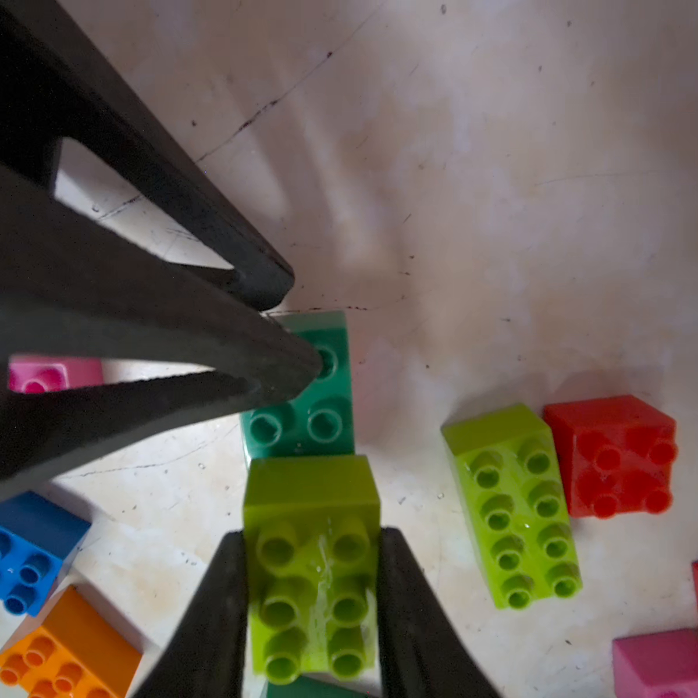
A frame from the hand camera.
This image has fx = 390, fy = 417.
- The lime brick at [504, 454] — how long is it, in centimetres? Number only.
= 6.5
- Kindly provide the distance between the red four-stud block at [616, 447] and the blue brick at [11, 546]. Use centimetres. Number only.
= 21.7
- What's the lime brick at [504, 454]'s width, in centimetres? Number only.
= 3.1
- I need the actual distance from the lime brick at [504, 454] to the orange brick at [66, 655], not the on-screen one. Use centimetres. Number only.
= 18.9
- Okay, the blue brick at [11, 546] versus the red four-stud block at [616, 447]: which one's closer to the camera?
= red four-stud block
